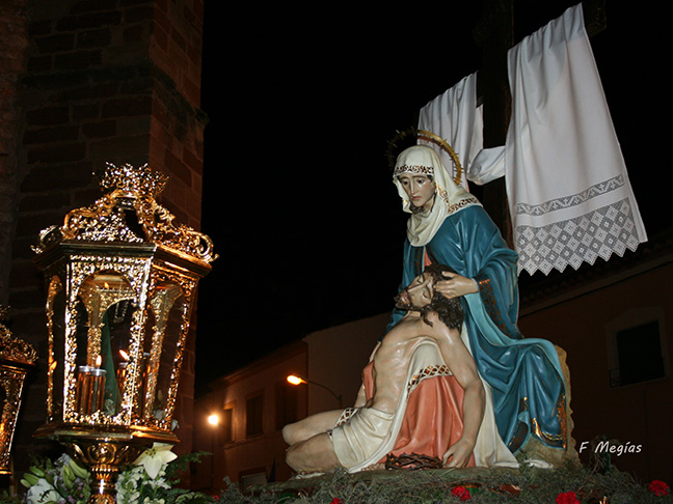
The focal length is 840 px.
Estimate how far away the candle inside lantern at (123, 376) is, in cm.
328.3
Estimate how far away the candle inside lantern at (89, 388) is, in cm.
323.0
